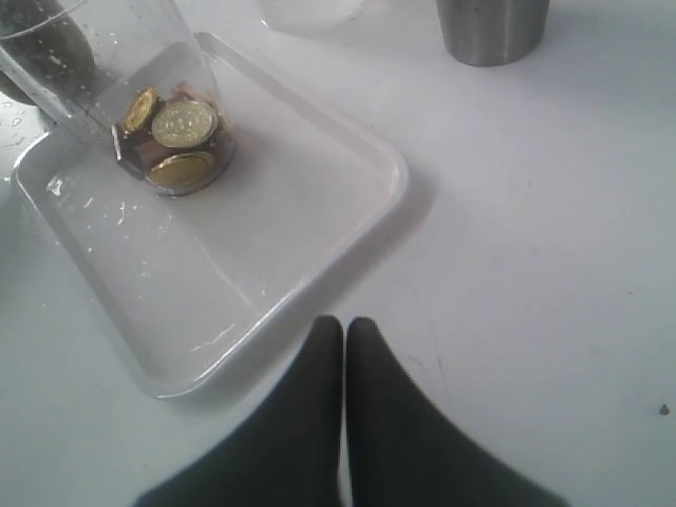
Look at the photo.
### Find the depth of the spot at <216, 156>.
12.4 in

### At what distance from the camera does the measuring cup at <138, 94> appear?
10.6 in

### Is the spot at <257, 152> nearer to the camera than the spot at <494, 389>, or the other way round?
the spot at <494, 389>

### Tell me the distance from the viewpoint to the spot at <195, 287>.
11.4 in

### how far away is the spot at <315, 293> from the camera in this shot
10.4 in

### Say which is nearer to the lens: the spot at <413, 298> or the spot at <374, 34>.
the spot at <413, 298>

